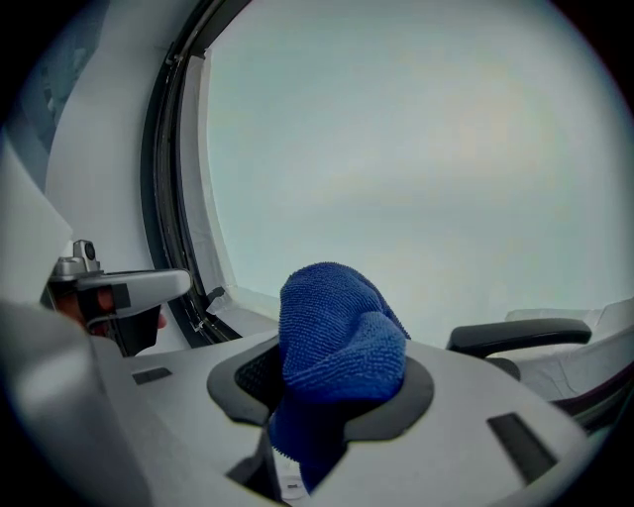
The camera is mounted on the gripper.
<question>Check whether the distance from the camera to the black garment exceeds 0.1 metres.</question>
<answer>No black garment visible.</answer>
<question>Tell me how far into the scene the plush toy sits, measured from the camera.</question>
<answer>No plush toy visible.</answer>
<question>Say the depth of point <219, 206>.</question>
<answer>0.241 metres.</answer>
